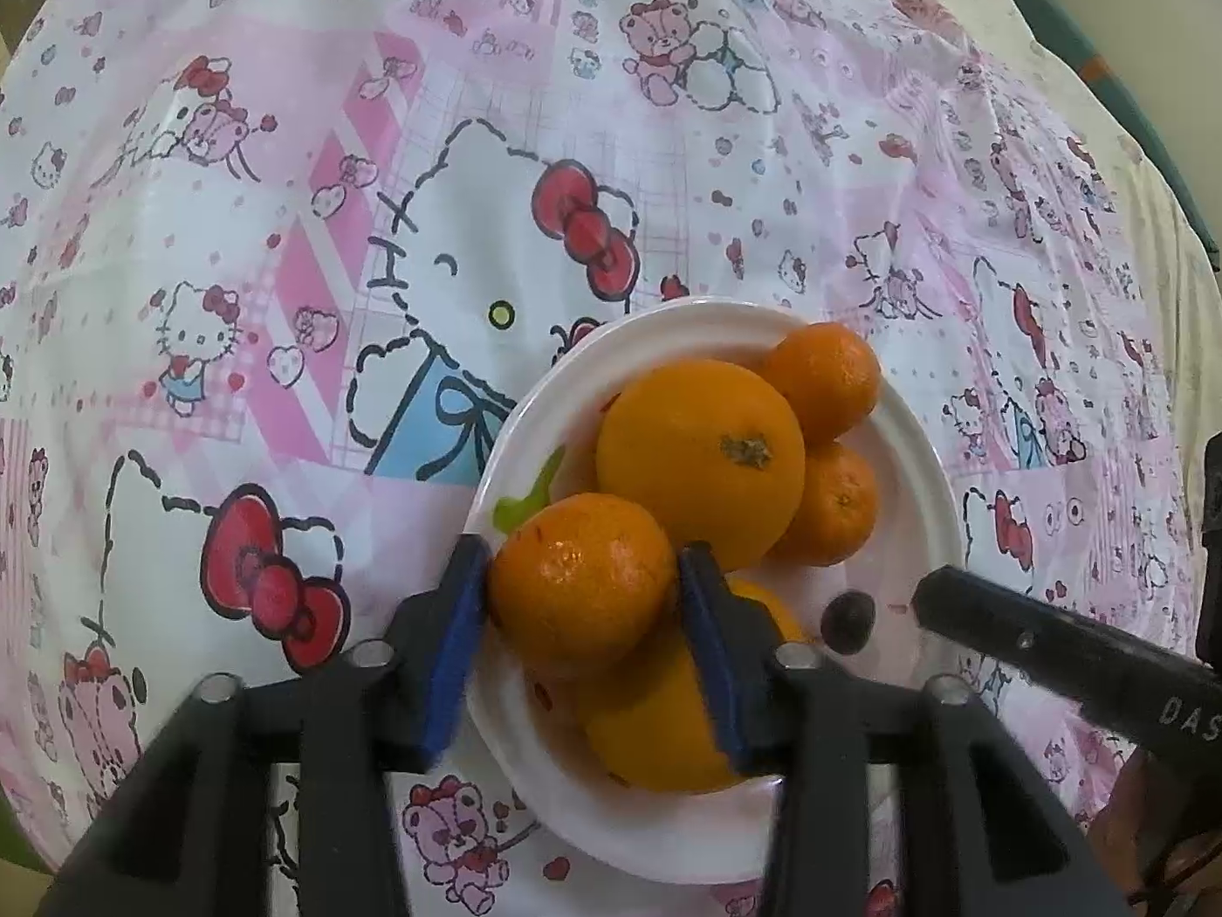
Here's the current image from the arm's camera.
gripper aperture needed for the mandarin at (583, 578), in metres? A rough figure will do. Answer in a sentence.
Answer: The true width of the mandarin at (583, 578) is 0.04 metres.
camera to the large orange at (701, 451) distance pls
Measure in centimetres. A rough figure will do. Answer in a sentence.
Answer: The depth of the large orange at (701, 451) is 13 centimetres.
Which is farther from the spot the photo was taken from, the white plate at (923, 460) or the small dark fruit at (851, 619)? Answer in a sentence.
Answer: Looking at the white plate at (923, 460) and the small dark fruit at (851, 619), the one further back is the white plate.
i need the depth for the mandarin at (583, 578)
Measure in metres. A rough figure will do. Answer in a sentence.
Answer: Seen from the camera, the mandarin at (583, 578) lies at a depth of 0.10 metres.
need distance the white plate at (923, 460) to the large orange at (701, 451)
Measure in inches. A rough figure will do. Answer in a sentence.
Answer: distance from the white plate at (923, 460) to the large orange at (701, 451) is roughly 5 inches
